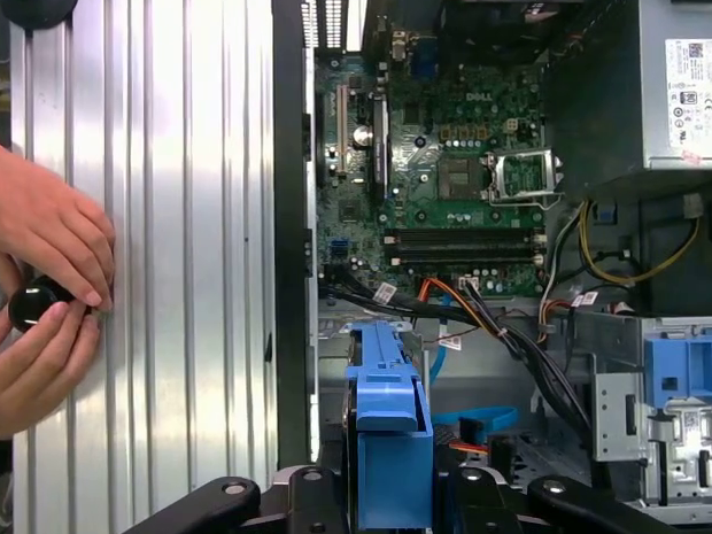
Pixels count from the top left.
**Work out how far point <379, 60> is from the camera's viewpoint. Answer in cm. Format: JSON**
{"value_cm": 44.4}

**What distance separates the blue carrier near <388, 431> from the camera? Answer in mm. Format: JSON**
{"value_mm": 127}

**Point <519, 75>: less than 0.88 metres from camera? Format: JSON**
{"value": true}

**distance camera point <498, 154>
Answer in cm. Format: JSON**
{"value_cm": 45.1}

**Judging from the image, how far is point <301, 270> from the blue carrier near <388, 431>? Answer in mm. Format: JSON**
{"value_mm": 176}

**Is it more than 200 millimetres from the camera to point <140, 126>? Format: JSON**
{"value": true}

